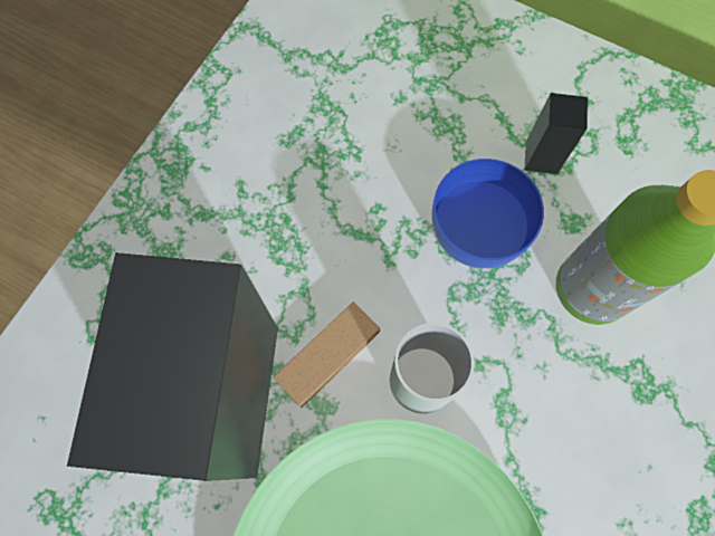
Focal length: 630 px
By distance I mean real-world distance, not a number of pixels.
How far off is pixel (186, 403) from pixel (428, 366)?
0.234 meters
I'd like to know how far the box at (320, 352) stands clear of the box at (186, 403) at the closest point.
0.004 meters
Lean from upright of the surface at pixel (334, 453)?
61 deg
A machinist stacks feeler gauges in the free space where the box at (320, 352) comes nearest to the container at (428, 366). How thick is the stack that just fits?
0.026 meters
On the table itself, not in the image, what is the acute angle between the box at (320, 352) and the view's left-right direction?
44 deg
